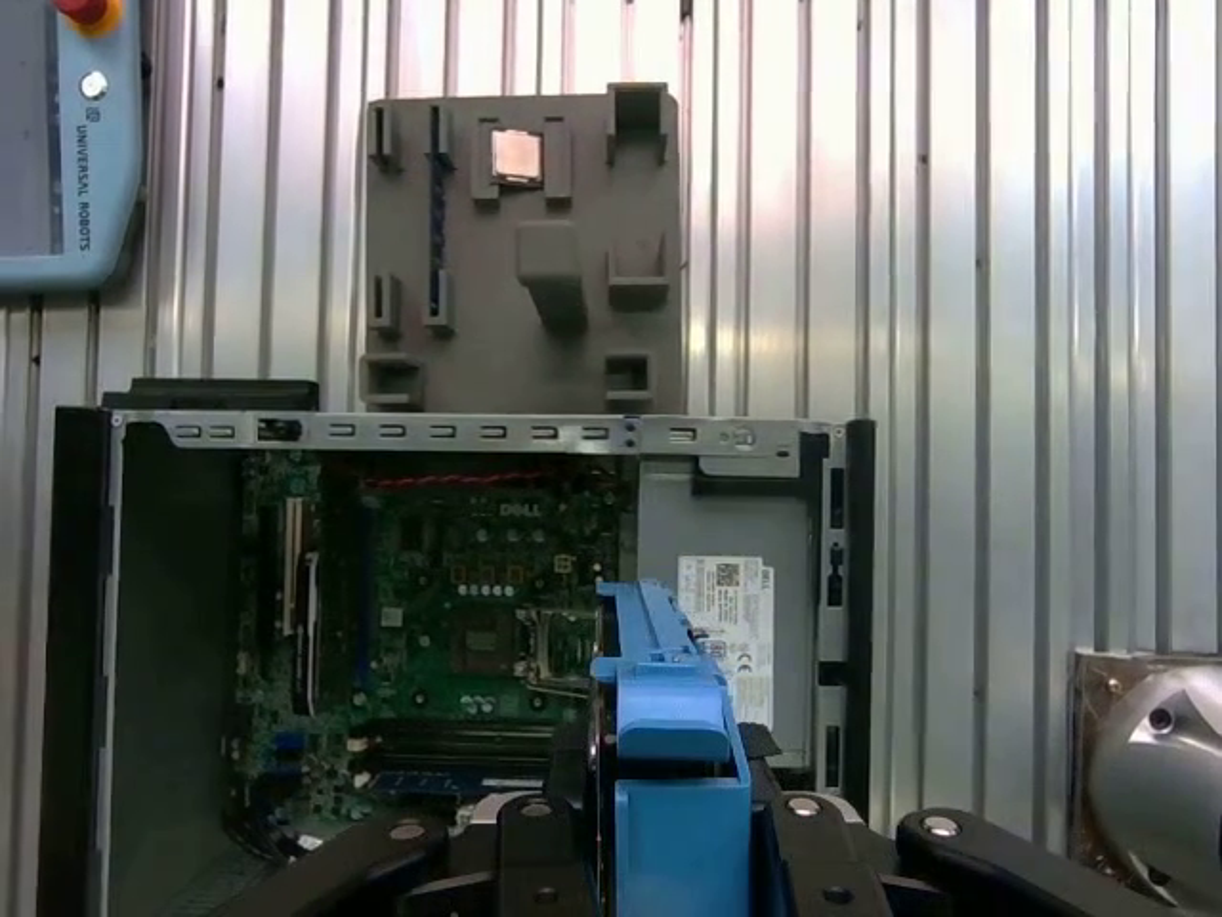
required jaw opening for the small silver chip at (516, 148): 31 millimeters
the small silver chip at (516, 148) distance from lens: 492 millimeters
